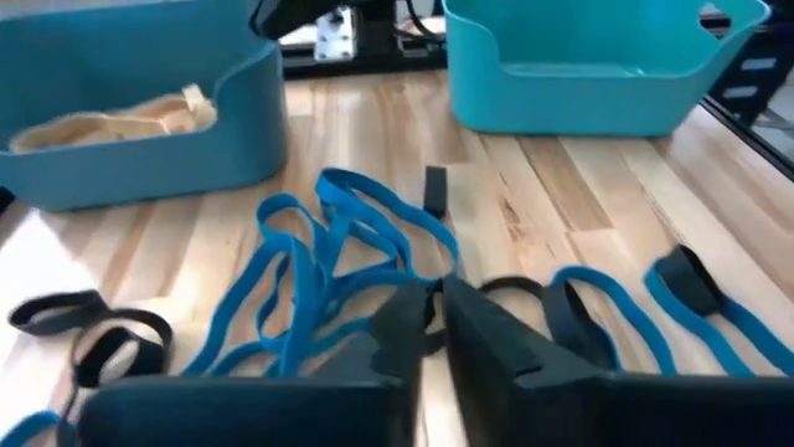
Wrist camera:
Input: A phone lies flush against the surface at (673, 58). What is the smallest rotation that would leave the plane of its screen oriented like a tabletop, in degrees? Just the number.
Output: 89
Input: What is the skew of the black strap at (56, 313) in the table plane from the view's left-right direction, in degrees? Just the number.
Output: 17
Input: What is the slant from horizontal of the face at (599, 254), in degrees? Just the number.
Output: 0
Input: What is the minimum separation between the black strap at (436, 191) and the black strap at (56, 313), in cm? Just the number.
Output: 24.3
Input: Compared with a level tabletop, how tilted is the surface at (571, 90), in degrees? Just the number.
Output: 82
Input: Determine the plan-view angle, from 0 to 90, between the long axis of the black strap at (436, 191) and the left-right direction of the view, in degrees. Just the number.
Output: 86
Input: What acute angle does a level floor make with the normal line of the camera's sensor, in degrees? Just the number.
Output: 46
